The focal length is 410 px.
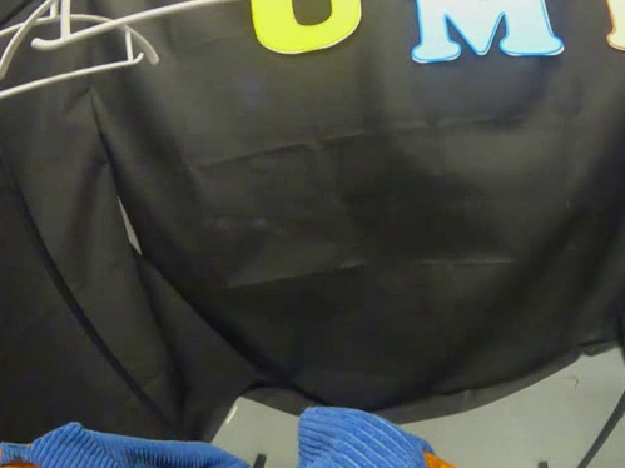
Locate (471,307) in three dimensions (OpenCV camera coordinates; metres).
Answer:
(0.402, 0.210, 0.947)

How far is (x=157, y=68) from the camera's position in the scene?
1031mm

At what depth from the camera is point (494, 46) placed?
74.7cm

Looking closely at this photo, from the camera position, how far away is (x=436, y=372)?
41.77 inches

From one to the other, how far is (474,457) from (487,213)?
0.77 metres

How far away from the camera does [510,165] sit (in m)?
0.81

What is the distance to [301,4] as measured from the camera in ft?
2.83

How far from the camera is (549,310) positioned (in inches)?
36.68

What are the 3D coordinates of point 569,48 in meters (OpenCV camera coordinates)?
(0.542, -0.514, 0.689)

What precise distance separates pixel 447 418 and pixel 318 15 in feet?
4.35

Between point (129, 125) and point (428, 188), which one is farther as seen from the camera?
point (129, 125)

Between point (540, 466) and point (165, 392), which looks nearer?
point (540, 466)

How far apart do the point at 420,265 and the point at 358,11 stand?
73.6 cm

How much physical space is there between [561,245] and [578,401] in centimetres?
56.4

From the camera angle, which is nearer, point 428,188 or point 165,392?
point 428,188

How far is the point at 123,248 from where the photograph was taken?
1.18 m

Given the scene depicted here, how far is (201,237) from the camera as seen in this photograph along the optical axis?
1132mm

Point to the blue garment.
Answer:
(342, 461)
